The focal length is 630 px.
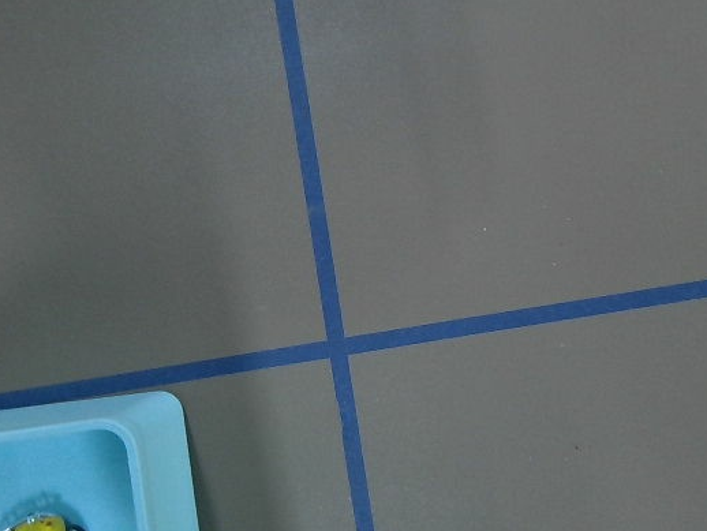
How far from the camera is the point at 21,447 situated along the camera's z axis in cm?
35.9

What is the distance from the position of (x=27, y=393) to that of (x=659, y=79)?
406 millimetres

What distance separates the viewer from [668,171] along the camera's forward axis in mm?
364

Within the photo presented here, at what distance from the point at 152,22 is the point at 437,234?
20.1 centimetres

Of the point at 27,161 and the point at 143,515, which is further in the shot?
the point at 27,161

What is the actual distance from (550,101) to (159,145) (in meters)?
0.225

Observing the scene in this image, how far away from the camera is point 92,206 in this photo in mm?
360

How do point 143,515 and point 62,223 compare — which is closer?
point 143,515

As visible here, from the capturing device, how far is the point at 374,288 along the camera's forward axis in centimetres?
36.3

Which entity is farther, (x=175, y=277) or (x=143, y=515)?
(x=175, y=277)

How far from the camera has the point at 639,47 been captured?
0.363 metres

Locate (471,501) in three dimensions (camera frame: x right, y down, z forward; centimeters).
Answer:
(6.9, 13.8, 36.4)

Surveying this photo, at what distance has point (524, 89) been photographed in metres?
0.362

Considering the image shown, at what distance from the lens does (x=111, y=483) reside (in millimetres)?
361

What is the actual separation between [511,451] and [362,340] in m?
0.108

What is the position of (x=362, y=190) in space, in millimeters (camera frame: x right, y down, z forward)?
(5, -43, 362)

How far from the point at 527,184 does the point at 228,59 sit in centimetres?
18.5

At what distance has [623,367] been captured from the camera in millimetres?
364

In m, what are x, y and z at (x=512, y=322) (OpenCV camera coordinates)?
(0.092, 0.033, 0.364)

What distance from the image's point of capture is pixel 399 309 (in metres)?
0.363

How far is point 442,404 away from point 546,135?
166 mm
